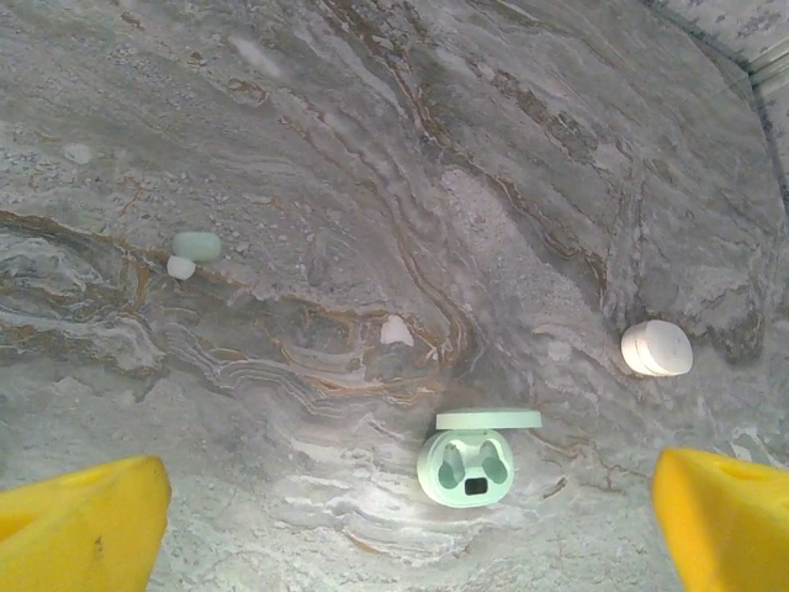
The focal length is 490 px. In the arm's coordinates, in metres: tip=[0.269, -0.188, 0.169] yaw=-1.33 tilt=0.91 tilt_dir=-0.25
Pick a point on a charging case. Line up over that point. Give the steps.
Charging case: pixel (466, 459)
Going straight down, the gripper lands at: (230, 467)
Offset right in the image ≈ 0.121 m
Offset up in the image ≈ 0.004 m
Image right, in the arm's axes = (cos(yaw), sin(yaw)) = (cos(-1.33), sin(-1.33)) = (0.238, -0.971)
Image up, in the arm's axes = (-sin(yaw), cos(yaw)) = (0.971, 0.238)
Move = offset right · image right + offset up · image up = 0.121 · (0.238, -0.971) + 0.004 · (0.971, 0.238) = (0.033, -0.117) m
Goal = tip + move = (0.269, -0.188) + (0.033, -0.117) = (0.302, -0.305) m
Distance to move = √(0.033² + (-0.117)²) = 0.122 m
Lined up before moving (within 0.02 m)? 0.122 ≥ 0.02, so no
